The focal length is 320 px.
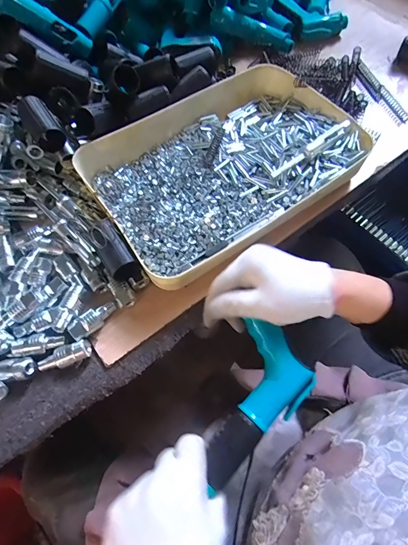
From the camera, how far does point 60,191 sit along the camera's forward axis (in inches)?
16.58

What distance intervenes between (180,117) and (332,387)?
1.443 feet

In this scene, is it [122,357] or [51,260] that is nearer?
[122,357]

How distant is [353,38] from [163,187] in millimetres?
475

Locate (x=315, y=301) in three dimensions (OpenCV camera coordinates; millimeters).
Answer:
(99, 26, 287)

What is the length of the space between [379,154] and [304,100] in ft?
0.61

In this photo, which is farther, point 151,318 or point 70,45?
point 70,45

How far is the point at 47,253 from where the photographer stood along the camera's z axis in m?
0.38

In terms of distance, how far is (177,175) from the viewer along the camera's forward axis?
42.8cm

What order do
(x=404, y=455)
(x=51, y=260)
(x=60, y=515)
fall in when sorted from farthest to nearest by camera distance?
(x=60, y=515) > (x=51, y=260) > (x=404, y=455)

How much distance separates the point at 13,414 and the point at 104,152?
0.32 meters

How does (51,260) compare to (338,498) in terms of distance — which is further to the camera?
(51,260)

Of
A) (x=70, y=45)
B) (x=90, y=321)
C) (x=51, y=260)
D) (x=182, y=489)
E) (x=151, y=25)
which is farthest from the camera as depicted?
(x=151, y=25)

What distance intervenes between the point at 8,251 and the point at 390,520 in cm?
43.3

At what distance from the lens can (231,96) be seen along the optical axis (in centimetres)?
48.1

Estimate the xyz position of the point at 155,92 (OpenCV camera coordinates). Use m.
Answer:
(-0.062, -0.233, 0.419)

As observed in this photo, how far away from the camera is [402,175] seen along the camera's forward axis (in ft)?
2.30

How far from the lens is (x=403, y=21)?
0.60 m

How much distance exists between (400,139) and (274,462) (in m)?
0.52

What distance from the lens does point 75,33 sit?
46.4cm

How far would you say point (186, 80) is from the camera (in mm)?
443

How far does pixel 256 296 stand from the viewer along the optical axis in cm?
28.6

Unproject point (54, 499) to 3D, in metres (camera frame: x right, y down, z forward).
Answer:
(-0.192, 0.291, 0.416)
